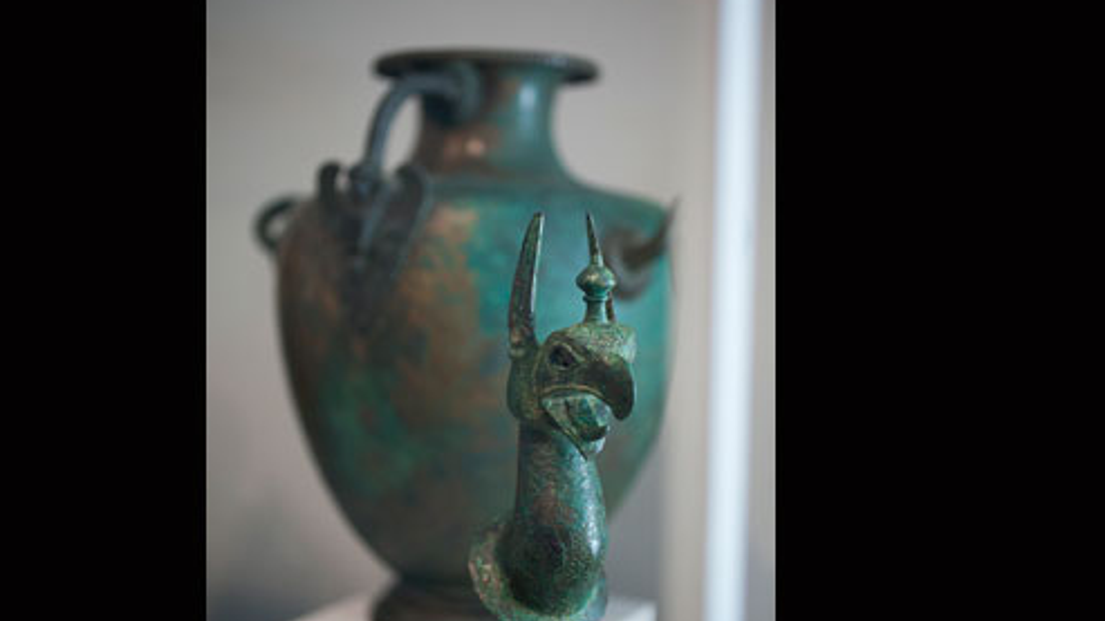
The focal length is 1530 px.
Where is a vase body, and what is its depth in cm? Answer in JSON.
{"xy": [451, 335], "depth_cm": 108.7}
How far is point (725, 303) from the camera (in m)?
1.171
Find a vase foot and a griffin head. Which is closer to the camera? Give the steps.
Vase foot: pixel (440, 617), depth ≈ 116.9 cm
Griffin head: pixel (570, 353), depth ≈ 82.5 cm
Depths: 82.5 < 116.9
Closer: griffin head
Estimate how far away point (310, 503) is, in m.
1.559
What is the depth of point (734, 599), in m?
1.211
